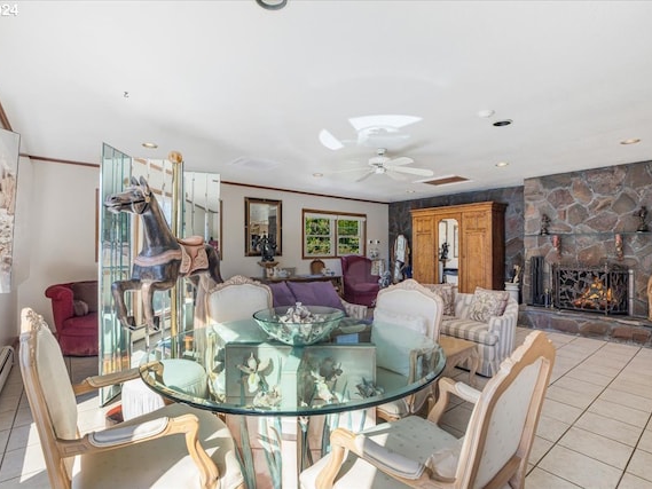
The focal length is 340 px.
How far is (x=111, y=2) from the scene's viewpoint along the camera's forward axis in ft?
5.11

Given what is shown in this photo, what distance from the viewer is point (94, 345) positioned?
3.97 metres

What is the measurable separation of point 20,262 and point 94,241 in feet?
2.67

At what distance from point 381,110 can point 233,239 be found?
3956 mm

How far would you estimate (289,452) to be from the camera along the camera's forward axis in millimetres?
1742

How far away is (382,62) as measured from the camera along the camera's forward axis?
2039mm

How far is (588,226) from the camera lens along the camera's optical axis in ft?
16.5

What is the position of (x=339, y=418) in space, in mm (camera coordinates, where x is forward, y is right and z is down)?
(1915, 80, 988)

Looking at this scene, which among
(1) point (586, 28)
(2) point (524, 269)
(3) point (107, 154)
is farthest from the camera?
(2) point (524, 269)

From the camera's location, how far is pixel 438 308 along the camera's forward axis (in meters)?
2.67

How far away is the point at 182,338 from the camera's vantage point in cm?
257

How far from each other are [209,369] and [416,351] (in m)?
1.28

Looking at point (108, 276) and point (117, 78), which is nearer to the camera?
point (117, 78)

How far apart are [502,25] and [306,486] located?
228 cm

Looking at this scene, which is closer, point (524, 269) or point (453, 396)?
point (453, 396)

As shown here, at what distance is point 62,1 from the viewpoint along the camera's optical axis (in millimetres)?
1555

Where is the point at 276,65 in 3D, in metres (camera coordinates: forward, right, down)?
(2.09, -0.30, -1.10)

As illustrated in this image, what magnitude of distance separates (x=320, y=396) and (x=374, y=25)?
1834mm

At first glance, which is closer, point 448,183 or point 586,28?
point 586,28

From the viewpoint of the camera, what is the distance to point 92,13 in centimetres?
162

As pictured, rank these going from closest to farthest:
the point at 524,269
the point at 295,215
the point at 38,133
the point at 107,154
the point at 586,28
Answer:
1. the point at 586,28
2. the point at 107,154
3. the point at 38,133
4. the point at 524,269
5. the point at 295,215

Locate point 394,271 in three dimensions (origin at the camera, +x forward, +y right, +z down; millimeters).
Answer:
(8102, 1662, 662)

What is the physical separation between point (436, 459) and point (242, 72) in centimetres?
230
